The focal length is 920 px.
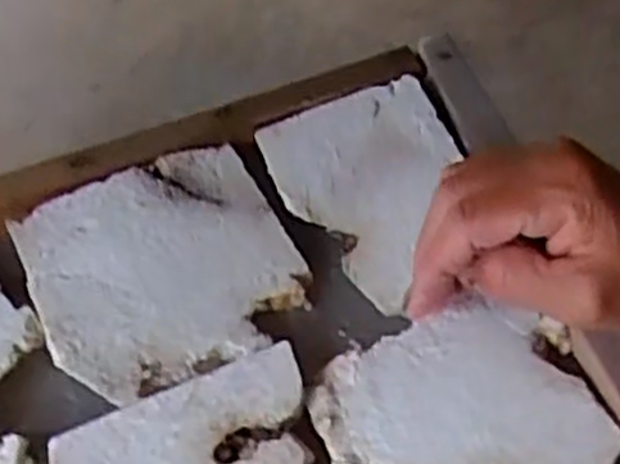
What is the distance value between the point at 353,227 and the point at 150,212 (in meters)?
0.09

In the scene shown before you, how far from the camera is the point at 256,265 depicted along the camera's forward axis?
1.328 feet

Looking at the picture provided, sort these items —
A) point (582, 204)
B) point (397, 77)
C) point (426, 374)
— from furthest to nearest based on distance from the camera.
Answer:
point (397, 77)
point (426, 374)
point (582, 204)

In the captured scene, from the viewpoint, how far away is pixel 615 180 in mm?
340

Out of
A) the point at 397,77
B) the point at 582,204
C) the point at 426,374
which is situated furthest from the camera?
the point at 397,77

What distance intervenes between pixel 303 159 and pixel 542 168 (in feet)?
0.40

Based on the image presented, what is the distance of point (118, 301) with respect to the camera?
0.40 metres

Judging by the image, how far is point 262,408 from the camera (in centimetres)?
36.7

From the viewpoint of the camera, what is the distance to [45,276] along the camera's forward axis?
1.333 feet

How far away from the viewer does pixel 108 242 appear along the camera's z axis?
0.41 meters

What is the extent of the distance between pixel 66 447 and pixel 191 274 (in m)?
0.09

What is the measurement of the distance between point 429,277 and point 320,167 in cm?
9.7

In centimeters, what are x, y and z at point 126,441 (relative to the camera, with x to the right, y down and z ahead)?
(-7.3, 8.3, 36.8)

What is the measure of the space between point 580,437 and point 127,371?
0.18m

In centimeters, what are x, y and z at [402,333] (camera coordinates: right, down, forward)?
(3.8, 4.2, 37.8)

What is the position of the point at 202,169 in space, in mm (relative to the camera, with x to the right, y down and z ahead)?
(-49, -29, 427)

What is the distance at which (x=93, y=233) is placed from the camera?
1.348 feet

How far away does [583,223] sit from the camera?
0.33 meters

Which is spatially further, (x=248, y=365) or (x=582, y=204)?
(x=248, y=365)

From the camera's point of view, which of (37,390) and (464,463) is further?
(37,390)

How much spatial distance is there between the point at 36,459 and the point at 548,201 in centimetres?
22.7

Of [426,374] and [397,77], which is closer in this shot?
[426,374]

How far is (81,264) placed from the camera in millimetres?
407
